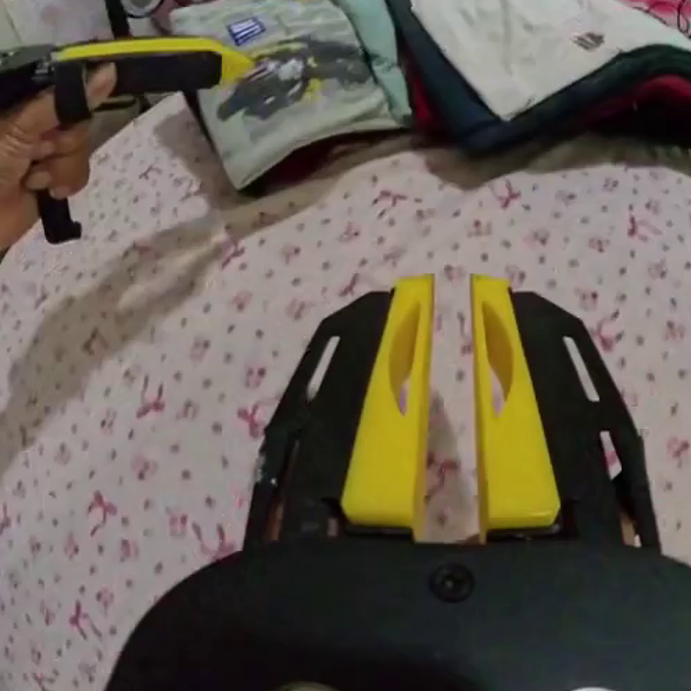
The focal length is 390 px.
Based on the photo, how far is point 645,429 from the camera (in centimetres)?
18.2

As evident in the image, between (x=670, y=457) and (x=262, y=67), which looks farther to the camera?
(x=262, y=67)

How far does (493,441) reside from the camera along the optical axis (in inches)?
2.75

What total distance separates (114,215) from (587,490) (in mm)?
456

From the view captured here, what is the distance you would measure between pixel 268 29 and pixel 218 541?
392 millimetres

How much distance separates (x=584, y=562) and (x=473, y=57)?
0.340 m

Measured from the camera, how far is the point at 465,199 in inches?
10.99

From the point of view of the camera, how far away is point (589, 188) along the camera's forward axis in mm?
259

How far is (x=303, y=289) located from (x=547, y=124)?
0.759 feet

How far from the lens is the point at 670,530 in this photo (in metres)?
0.156

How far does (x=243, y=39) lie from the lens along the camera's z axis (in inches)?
10.89

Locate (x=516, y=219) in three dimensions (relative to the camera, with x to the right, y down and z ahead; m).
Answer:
(0.127, -0.094, 0.261)

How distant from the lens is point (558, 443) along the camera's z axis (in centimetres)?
6.6

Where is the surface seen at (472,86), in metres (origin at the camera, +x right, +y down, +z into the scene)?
(0.090, -0.201, 0.246)

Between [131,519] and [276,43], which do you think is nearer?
[131,519]

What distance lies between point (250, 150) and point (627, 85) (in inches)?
12.30

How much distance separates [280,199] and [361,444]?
288 mm

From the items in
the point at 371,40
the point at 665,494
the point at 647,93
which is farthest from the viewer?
the point at 371,40

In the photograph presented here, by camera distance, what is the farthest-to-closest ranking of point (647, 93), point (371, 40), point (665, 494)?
point (371, 40) → point (647, 93) → point (665, 494)

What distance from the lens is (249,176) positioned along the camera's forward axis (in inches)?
10.97

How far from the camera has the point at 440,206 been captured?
282 millimetres

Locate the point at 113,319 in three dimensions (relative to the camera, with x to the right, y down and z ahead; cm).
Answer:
(-19.7, -1.5, 30.6)
